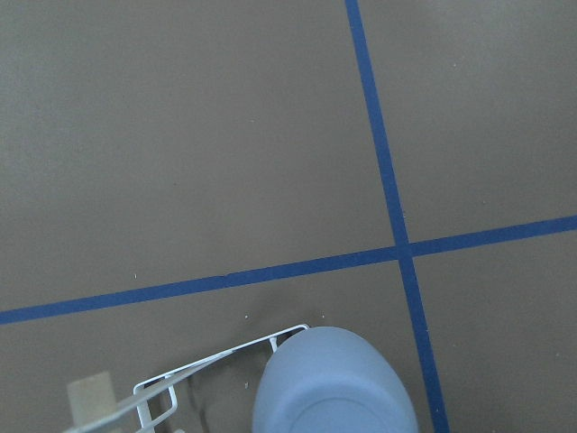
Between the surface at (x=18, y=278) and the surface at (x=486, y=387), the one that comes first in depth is the surface at (x=486, y=387).
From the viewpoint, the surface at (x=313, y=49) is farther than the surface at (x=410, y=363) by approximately 4.9 centimetres.
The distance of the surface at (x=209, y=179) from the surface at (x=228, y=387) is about 15.7 centimetres.
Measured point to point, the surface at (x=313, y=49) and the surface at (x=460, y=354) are 25.8 centimetres apart.
